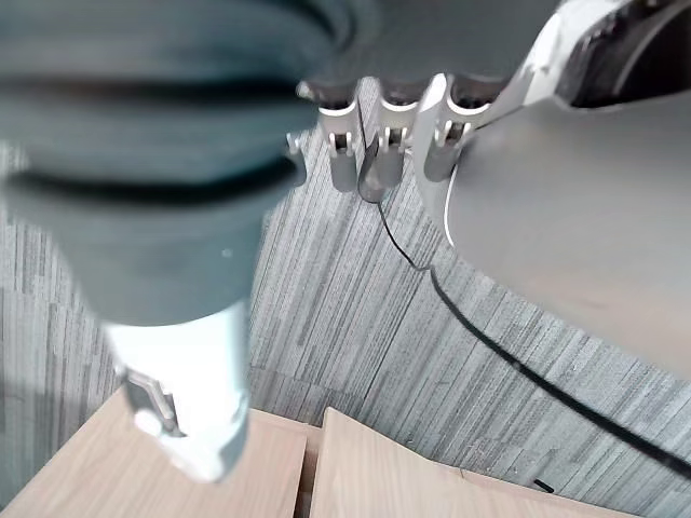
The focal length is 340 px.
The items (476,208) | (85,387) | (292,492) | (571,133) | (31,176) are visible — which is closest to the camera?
(31,176)

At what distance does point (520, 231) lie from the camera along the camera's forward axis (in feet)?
0.393

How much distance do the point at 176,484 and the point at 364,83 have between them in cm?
66.8

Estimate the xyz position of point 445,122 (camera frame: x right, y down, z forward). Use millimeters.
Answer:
(43, -56, 125)

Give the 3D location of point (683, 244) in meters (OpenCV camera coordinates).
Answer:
(0.075, -0.007, 0.072)

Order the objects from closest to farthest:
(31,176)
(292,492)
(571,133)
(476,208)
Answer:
(31,176), (571,133), (476,208), (292,492)

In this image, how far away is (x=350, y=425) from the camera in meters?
0.756

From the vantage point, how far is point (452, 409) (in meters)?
0.752

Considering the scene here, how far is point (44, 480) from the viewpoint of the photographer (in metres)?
0.485

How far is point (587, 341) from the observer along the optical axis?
0.687 m

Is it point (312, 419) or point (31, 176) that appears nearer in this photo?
point (31, 176)

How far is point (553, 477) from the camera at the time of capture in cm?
79.8

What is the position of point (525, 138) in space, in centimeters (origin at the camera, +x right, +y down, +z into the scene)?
(6.6, -4.6, 11.5)

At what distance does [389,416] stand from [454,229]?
2.270ft

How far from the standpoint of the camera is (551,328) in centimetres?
67.6

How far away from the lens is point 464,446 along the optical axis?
2.552 feet

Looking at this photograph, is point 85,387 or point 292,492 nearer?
point 292,492

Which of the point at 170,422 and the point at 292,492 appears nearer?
the point at 170,422

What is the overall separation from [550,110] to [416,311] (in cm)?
60.5

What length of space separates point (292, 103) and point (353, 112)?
0.264 feet

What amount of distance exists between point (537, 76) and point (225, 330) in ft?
0.448

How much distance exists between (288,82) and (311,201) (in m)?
0.558

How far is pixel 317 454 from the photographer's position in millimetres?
709
